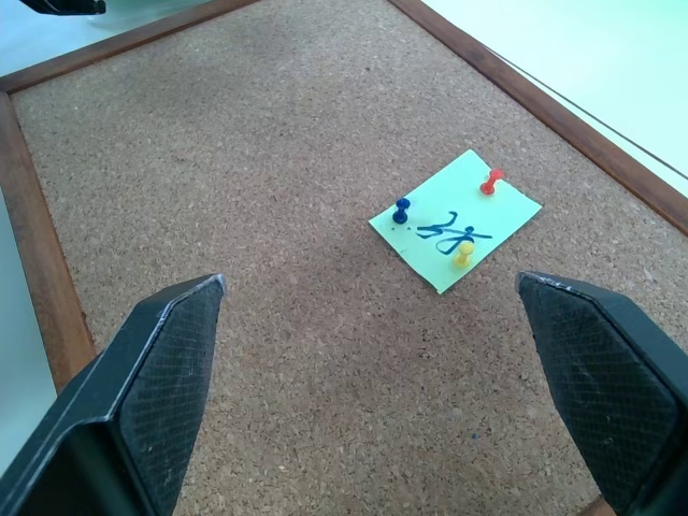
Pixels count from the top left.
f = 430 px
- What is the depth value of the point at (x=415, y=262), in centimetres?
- 20.6 cm
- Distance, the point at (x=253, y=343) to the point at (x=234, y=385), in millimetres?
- 19 mm
